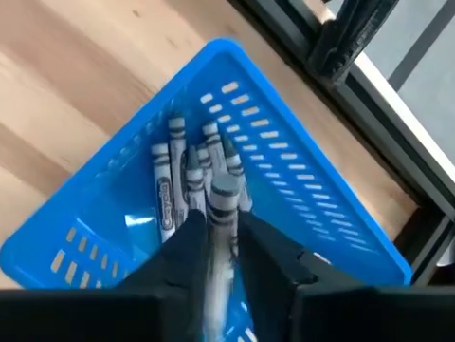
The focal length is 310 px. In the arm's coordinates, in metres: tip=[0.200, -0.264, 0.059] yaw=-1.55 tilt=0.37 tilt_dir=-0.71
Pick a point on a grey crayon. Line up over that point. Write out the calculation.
Grey crayon: pixel (220, 223)
Spot straight below the gripper: (192, 197)
Error right in the image ~ -0.007 m (as if seen from straight overhead; perspective puts the point's pixel right of the landing spot)
Error up in the image ~ 0.003 m
Image right, in the arm's axes = (cos(yaw), sin(yaw)) = (cos(-1.55), sin(-1.55)) = (0.021, -1.000)
Image up, in the arm's axes = (-sin(yaw), cos(yaw)) = (1.000, 0.021)
Move = error right * image right + error up * image up = -0.007 * (0.021, -1.000) + 0.003 * (1.000, 0.021) = (0.003, 0.007) m
New position = tip + move = (0.200, -0.264) + (0.003, 0.007) = (0.203, -0.257) m
Distance to move = sqrt(0.003**2 + 0.007**2) = 0.008 m
Lined up before the move (within 0.02 m)? 0.008 < 0.02, so yes
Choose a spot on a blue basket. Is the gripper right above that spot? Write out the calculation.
Blue basket: pixel (296, 171)
Spot straight below the gripper: (192, 197)
Error right in the image ~ 0.047 m
Error up in the image ~ 0.014 m
Image right, in the arm's axes = (cos(yaw), sin(yaw)) = (cos(-1.55), sin(-1.55)) = (0.021, -1.000)
Image up, in the arm's axes = (-sin(yaw), cos(yaw)) = (1.000, 0.021)
Move = error right * image right + error up * image up = 0.047 * (0.021, -1.000) + 0.014 * (1.000, 0.021) = (0.015, -0.047) m
New position = tip + move = (0.200, -0.264) + (0.015, -0.047) = (0.215, -0.311) m
Distance to move = sqrt(0.015**2 + (-0.047)**2) = 0.049 m
Lined up (within 0.02 m)? 0.049 >= 0.02, so no
